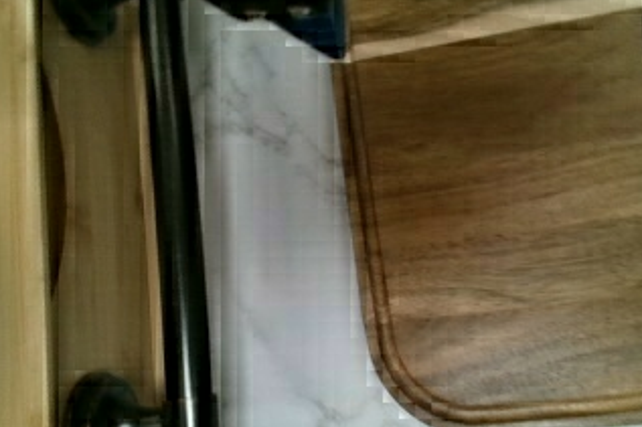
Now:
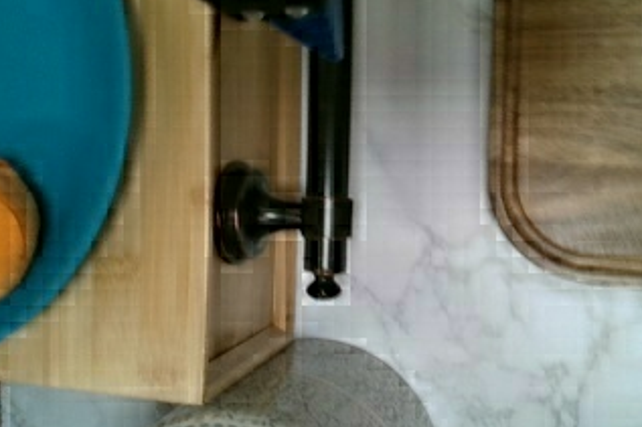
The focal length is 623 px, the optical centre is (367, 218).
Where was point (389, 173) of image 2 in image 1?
[273, 350]
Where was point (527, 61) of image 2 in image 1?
[384, 225]
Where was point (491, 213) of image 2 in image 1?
[377, 375]
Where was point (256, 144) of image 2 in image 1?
[118, 345]
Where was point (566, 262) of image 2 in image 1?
[454, 417]
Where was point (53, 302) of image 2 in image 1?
out of view
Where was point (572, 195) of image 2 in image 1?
[449, 347]
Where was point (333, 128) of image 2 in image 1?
[187, 324]
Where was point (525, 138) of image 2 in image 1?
[395, 298]
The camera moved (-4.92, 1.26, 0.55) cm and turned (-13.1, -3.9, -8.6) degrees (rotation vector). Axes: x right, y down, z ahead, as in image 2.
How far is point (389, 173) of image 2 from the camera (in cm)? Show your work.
Match in image 1: (273, 350)
Lens distortion: small
Corrected for the turn = (273, 350) rotated by (13.1, 3.9, 8.6) degrees = (310, 194)
Parallax in x = 310 - 389 = -79 px
Pixels from centre = 310 - 367 = -57 px
Depth = (focal length · move right - pixels from centre · move ahead) / parallax = (623 · (-4.92) - (-57) · 0.55) / (-79) = (-3065.16 - (-31.35)) / (-79) = -3033.81 / (-79) = 38.4 cm
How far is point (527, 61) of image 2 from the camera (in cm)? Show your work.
Match in image 1: (384, 225)
Lens distortion: small
Corrected for the turn = (384, 225) rotated by (13.1, 3.9, 8.6) degrees = (437, 86)
Parallax in x = 437 - 527 = -90 px
Pixels from centre = 437 - 367 = 70 px
Depth = (focal length · move right - pixels from centre · move ahead) / parallax = (623 · (-4.92) - 70 · 0.55) / (-90) = (-3065.16 - 38.5) / (-90) = -3103.66 / (-90) = 34.5 cm
